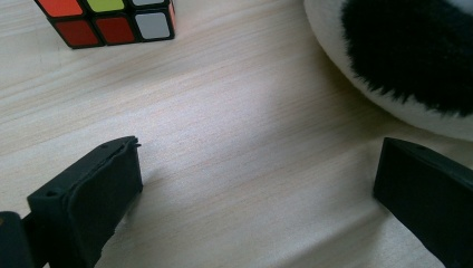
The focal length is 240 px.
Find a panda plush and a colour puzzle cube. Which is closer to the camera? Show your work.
Panda plush: at (396, 42), depth ≈ 5.3 cm
Colour puzzle cube: at (93, 22), depth ≈ 11.6 cm
Comparison: 5.3 < 11.6
Closer to the camera: panda plush
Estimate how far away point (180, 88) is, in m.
0.118
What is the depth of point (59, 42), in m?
0.132
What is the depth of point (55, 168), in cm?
10.0
